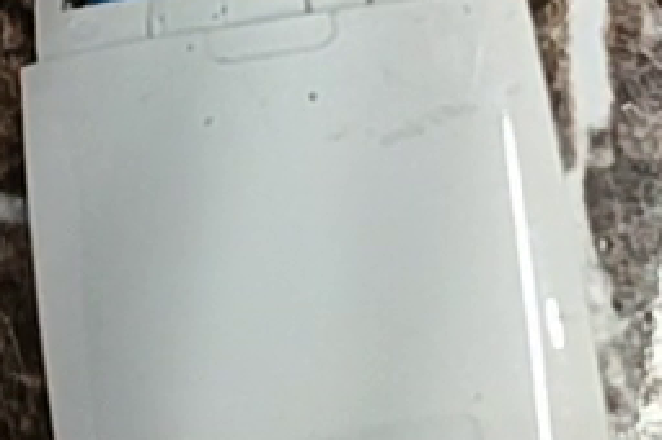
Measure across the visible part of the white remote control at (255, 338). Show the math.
Real span ~ 5.4 cm
Endpoints: (44, 367), (585, 295)
Span in the image = sqrt((585 - 44)**2 + (367 - 295)**2) = 546 px
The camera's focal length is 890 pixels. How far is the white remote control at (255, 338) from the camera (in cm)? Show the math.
Distance = focal length * real span / span in the image = 890 * 5.4 / 546 = 8.8 cm
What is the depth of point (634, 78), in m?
0.10
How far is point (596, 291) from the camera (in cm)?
10.2
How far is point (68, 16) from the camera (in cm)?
8.9
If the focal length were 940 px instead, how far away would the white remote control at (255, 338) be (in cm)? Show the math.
Distance = focal length * real span / span in the image = 940 * 5.4 / 546 = 9.3 cm
